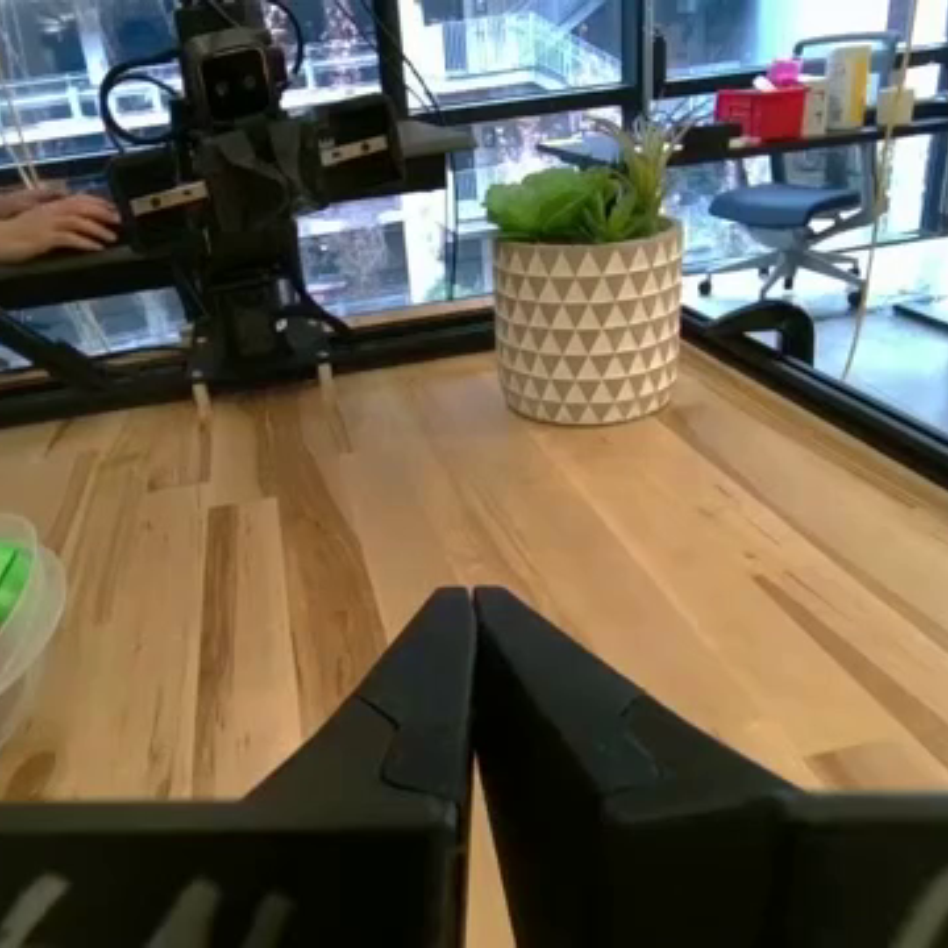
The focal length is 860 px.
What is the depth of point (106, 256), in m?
1.142
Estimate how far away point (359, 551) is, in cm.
48.4
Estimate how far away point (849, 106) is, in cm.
249.3
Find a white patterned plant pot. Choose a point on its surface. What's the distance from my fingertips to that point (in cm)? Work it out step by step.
Where the fingertips would meet: pixel (481, 625), depth ≈ 10.9 cm
White patterned plant pot: pixel (583, 298), depth ≈ 56.4 cm
Forward = object depth - fingertip depth = 56.4 - 10.9 = 45.5 cm
Right of the fingertips ≈ 11.1 cm
Down from the fingertips ≈ -13.8 cm
Straight-line distance = √(forward² + right² + down²) = √(45.5² + 11.1² + (-13.8)²) = 48.8 cm
